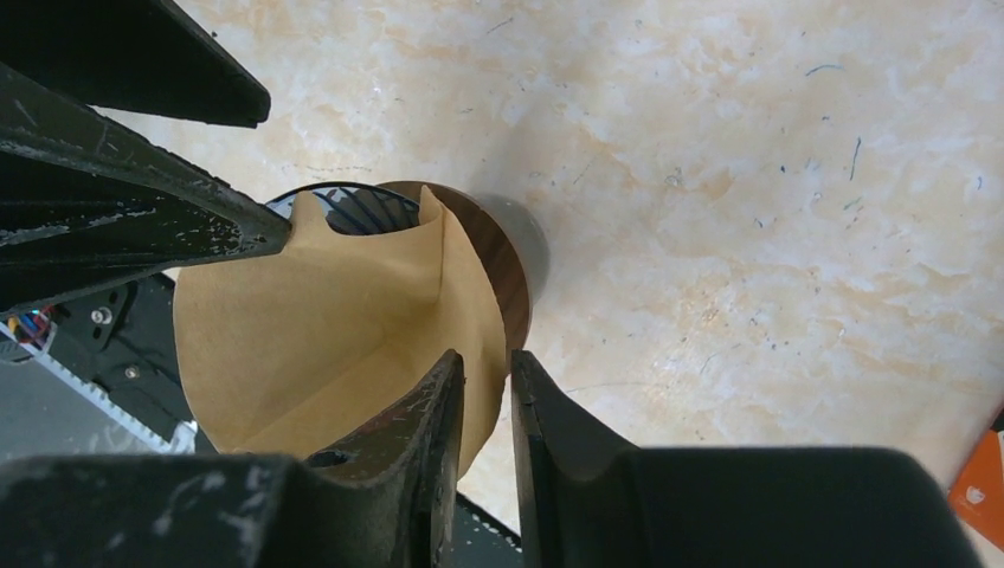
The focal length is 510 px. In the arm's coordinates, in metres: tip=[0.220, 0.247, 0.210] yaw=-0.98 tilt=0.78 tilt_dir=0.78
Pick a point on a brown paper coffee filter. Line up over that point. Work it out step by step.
Brown paper coffee filter: at (315, 326)
Where the gripper would land: (488, 358)
Error right in the image ≈ -0.064 m
Error up in the image ≈ 0.004 m
Image right, in the arm's axes = (cos(yaw), sin(yaw)) = (cos(-0.98), sin(-0.98)) = (0.557, -0.830)
Image up, in the arm's axes = (-sin(yaw), cos(yaw)) = (0.830, 0.557)
Move = error right × image right + error up × image up = -0.064 × (0.557, -0.830) + 0.004 × (0.830, 0.557) = (-0.032, 0.055) m
New position = tip + move = (0.220, 0.247) + (-0.032, 0.055) = (0.188, 0.302) m
Distance to move = √((-0.032)² + 0.055²) = 0.064 m
Already lined up (within 0.02 m)? 0.064 ≥ 0.02, so no
